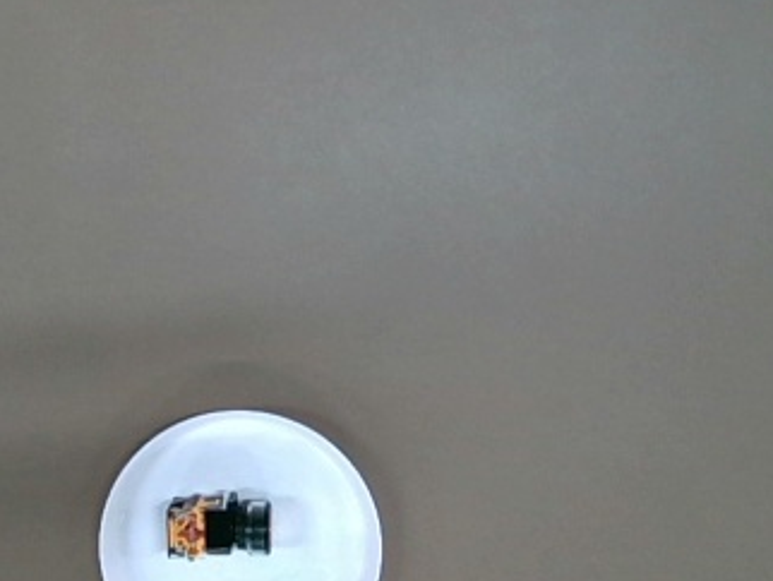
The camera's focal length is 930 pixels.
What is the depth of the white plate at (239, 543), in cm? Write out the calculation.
True size ≈ 18.3 cm
Endpoints: (104, 574), (376, 512)
Size in the image = sqrt((376 - 104)^2 + (574 - 512)^2) = 279 px
Depth = focal length * true size / size in the image = 930 * 18.3 / 279 = 61.0 cm
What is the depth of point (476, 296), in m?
0.605
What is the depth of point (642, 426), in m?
0.608
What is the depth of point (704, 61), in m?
0.589
